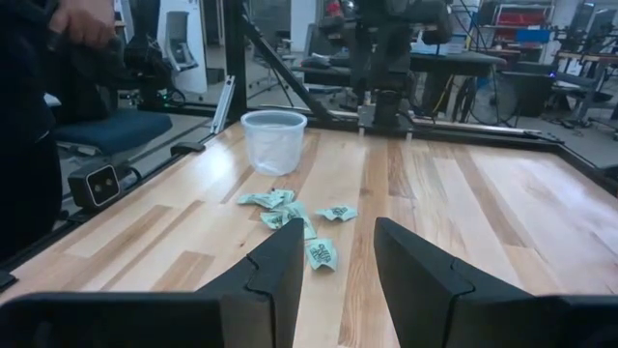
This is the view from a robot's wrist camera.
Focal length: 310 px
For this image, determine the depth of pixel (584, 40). About 3.23 m.
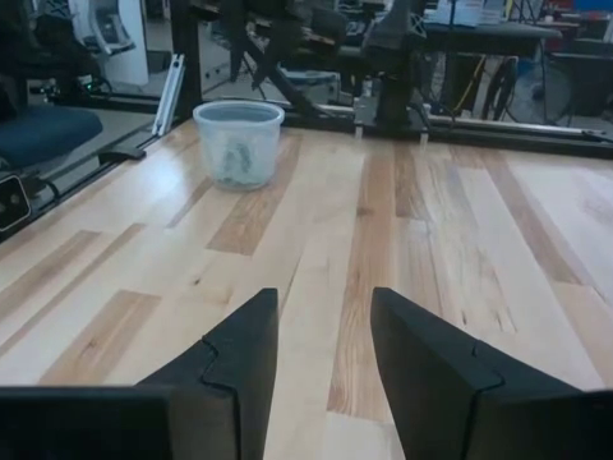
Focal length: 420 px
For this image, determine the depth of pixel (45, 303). About 0.30 m.
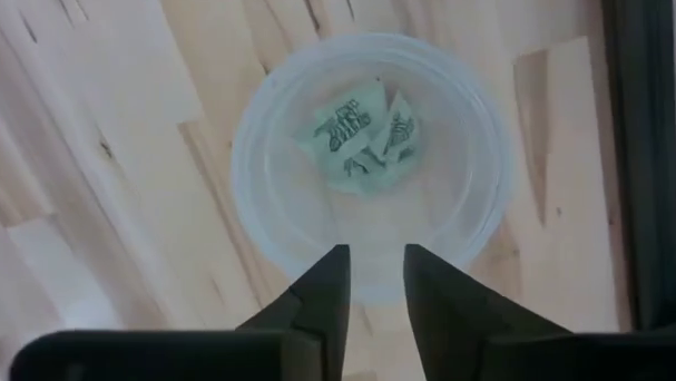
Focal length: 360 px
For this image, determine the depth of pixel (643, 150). About 0.19 m.
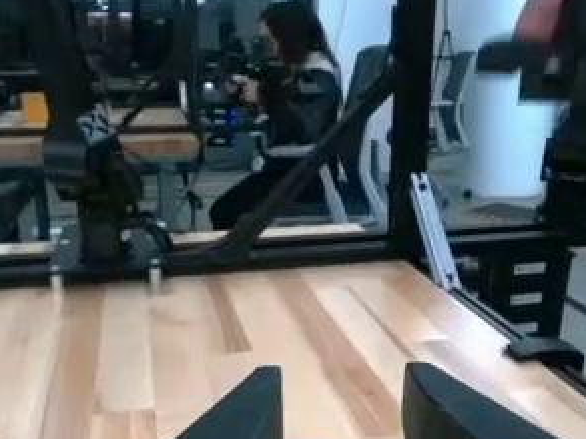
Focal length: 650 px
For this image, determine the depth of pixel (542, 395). About 0.50 m.
